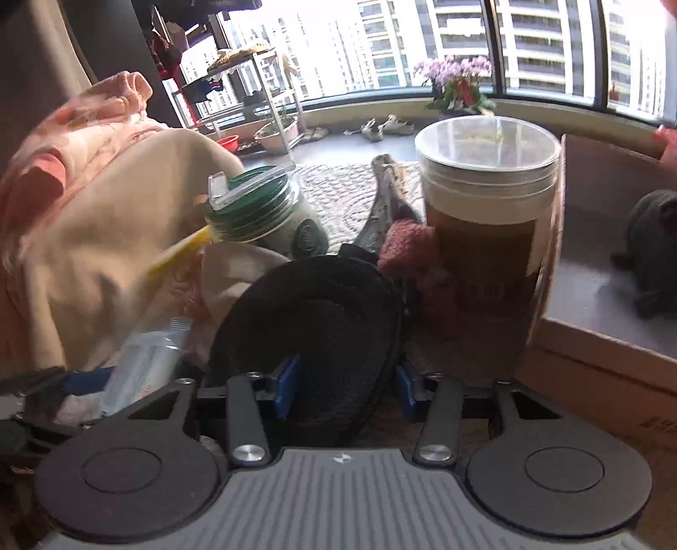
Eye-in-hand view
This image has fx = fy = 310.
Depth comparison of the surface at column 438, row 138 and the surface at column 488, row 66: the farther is the surface at column 488, row 66.
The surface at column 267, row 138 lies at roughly 2.06 metres from the camera.
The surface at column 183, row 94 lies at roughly 1.92 metres from the camera.
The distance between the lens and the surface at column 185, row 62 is 2.08 metres.
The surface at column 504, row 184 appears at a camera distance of 0.12 metres.
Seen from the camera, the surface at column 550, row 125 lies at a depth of 1.39 metres.
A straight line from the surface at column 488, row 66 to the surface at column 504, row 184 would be 1.75 metres long.
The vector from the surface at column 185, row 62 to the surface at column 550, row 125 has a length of 3.00 metres.
